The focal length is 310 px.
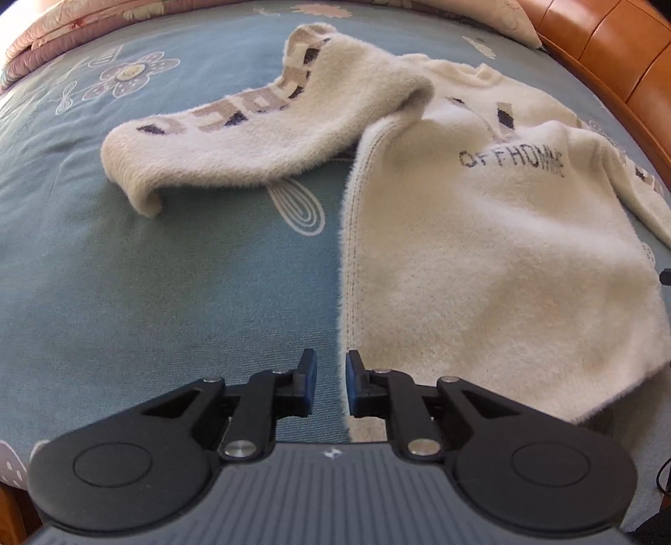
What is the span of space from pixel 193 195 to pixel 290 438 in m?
0.195

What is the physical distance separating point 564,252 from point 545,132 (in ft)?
0.559

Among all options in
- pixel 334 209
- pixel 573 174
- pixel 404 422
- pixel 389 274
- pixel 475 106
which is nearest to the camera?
pixel 404 422

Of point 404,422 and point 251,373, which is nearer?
point 404,422

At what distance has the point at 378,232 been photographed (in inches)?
8.27

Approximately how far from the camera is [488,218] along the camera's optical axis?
0.240 m

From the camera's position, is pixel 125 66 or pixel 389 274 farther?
pixel 125 66

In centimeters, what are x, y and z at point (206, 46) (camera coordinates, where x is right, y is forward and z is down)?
(-21.3, 38.2, -39.9)

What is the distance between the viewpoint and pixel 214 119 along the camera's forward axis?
0.260 m

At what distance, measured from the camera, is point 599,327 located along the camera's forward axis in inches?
8.01

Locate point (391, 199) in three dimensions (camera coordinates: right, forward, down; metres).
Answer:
(0.046, 0.233, -0.065)

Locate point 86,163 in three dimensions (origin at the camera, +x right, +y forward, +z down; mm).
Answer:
(-266, 240, -130)

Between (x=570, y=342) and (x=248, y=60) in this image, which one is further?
(x=248, y=60)

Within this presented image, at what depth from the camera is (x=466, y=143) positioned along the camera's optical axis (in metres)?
0.278

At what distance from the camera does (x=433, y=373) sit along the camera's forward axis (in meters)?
0.183

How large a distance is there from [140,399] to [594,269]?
0.374 m

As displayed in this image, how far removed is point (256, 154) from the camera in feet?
0.782

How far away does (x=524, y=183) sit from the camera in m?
0.255

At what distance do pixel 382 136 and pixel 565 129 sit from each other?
1.027ft

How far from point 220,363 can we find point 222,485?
141 mm

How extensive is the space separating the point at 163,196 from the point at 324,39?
0.753 feet

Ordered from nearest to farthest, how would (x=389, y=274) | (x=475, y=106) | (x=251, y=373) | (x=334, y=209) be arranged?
(x=251, y=373)
(x=389, y=274)
(x=334, y=209)
(x=475, y=106)

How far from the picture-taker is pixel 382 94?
9.03 inches
